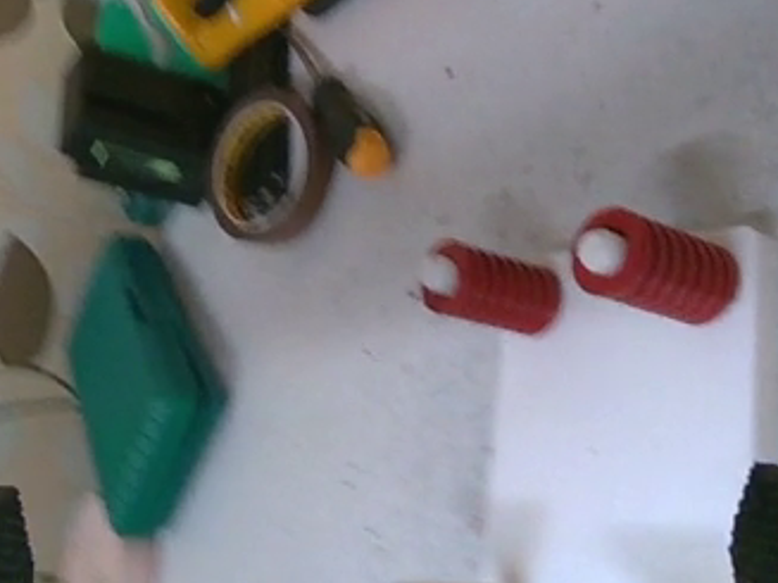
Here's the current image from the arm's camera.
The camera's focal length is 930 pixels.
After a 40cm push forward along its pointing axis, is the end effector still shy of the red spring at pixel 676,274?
No

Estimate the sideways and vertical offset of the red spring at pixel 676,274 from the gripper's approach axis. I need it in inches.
It's 3.9in to the right and 3.1in down.

